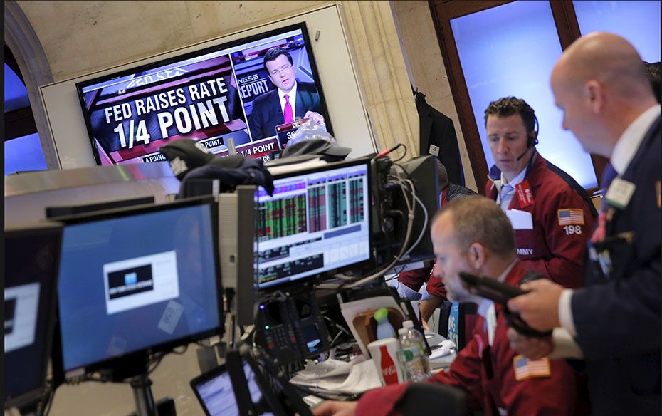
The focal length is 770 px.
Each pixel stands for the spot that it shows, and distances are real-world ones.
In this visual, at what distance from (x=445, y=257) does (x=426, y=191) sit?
31.3 inches

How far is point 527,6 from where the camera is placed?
7012mm

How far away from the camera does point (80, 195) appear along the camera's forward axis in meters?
2.13

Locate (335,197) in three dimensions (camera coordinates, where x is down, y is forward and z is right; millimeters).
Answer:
(-36, 2686, 16)

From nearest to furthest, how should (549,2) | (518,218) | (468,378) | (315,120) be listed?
1. (468,378)
2. (518,218)
3. (315,120)
4. (549,2)

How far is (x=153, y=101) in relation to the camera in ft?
19.2

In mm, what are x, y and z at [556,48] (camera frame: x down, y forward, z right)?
(-1457, 7023, 2055)

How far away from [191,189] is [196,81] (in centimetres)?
388

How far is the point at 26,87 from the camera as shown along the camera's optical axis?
6.37m

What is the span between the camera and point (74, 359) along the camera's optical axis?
5.66 ft

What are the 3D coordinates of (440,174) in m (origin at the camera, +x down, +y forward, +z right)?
(-0.17, 3.91, 0.56)

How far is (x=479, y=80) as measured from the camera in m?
7.09

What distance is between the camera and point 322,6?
18.8 feet

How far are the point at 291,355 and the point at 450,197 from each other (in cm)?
192

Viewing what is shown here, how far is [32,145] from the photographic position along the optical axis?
786 centimetres

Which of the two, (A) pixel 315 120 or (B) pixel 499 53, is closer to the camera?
(A) pixel 315 120

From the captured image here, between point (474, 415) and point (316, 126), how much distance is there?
326 centimetres

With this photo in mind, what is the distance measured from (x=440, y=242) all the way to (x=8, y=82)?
6419mm

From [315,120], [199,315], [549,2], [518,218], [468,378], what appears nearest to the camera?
[199,315]

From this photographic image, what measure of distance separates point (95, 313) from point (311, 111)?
4.01 meters

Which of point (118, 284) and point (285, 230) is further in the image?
point (285, 230)

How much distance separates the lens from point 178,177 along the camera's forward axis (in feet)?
7.47

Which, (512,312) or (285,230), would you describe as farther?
(285,230)
